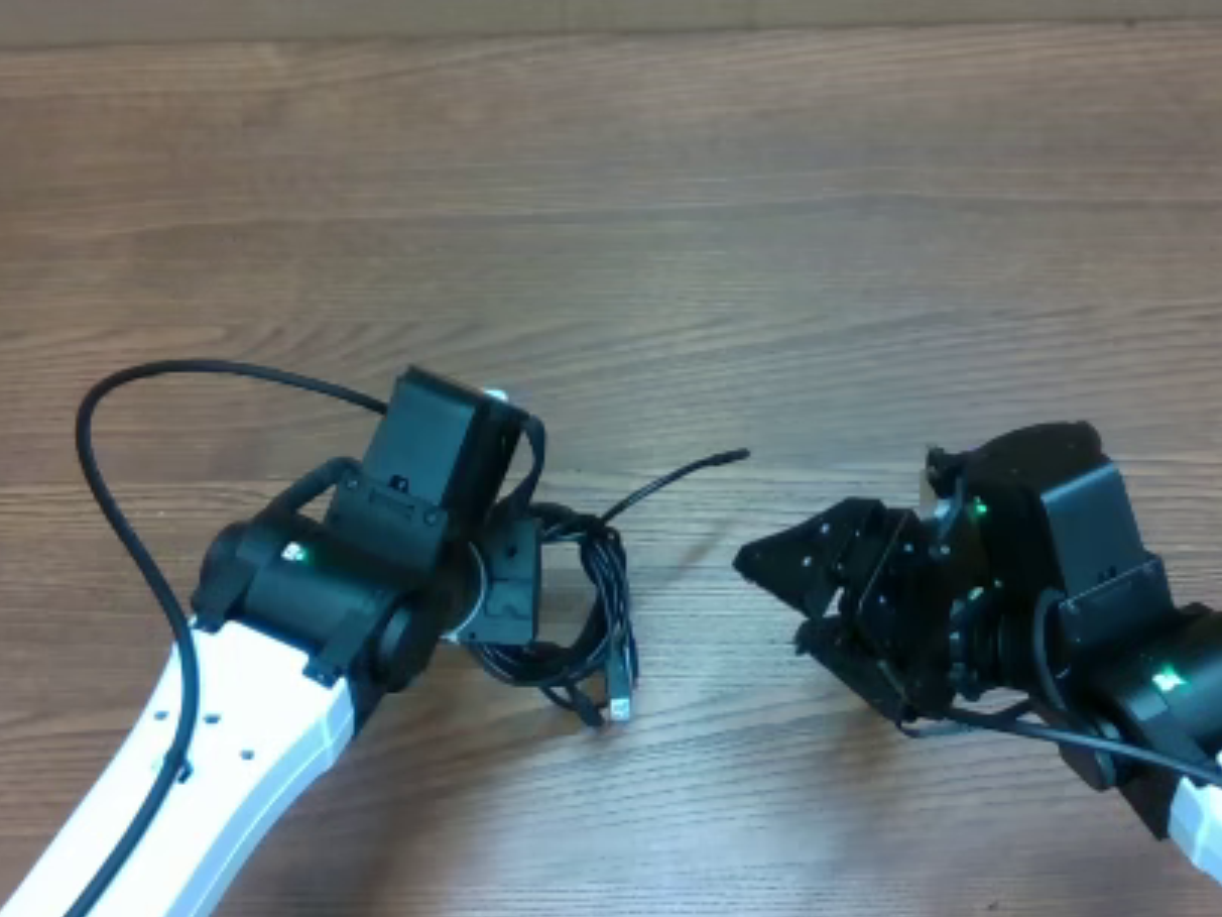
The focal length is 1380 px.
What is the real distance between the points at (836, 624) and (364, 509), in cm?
30.6
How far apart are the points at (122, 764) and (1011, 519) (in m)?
0.364
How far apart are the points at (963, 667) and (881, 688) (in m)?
0.061
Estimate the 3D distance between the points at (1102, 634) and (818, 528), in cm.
16.4
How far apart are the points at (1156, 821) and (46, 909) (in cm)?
41.0
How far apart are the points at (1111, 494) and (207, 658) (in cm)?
35.9
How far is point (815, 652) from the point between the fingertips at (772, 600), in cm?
3.7
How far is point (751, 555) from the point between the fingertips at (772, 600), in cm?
3.7
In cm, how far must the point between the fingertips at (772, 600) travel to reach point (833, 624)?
3.8
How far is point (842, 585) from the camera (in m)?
0.676
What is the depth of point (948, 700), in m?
0.710
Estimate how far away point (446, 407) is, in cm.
56.6
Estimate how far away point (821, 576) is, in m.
0.674
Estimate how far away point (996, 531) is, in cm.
59.7
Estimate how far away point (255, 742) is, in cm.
47.5
